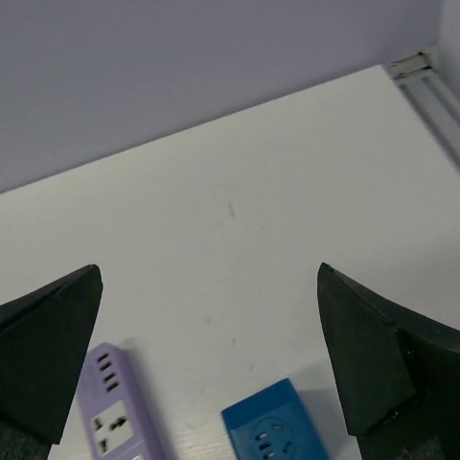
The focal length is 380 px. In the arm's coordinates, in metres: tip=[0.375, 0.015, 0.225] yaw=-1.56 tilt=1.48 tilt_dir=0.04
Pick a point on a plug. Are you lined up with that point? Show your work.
Plug: at (275, 426)
Going straight down, the gripper lands at: (293, 390)
Gap right in the picture ≈ -0.007 m
Gap up in the picture ≈ -0.036 m
Picture right, in the arm's axes = (cos(yaw), sin(yaw)) = (cos(-1.56), sin(-1.56)) = (0.011, -1.000)
Picture up, in the arm's axes = (-sin(yaw), cos(yaw)) = (1.000, 0.011)
Move = gap right × picture right + gap up × picture up = -0.007 × (0.011, -1.000) + (-0.036) × (1.000, 0.011) = (-0.036, 0.007) m
Goal = tip + move = (0.375, 0.015) + (-0.036, 0.007) = (0.339, 0.022) m
Length of the move = √((-0.036)² + 0.007²) = 0.037 m
Lined up (within 0.02 m)? 0.037 ≥ 0.02, so no
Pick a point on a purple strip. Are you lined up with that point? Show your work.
Purple strip: at (115, 422)
Going straight down, the gripper lands at: (293, 390)
Gap right in the picture ≈ -0.153 m
Gap up in the picture ≈ -0.025 m
Picture right, in the arm's axes = (cos(yaw), sin(yaw)) = (cos(-1.56), sin(-1.56)) = (0.011, -1.000)
Picture up, in the arm's axes = (-sin(yaw), cos(yaw)) = (1.000, 0.011)
Move = gap right × picture right + gap up × picture up = -0.153 × (0.011, -1.000) + (-0.025) × (1.000, 0.011) = (-0.027, 0.153) m
Goal = tip + move = (0.375, 0.015) + (-0.027, 0.153) = (0.348, 0.168) m
Length of the move = √((-0.027)² + 0.153²) = 0.155 m
Lined up (within 0.02 m)? 0.155 ≥ 0.02, so no
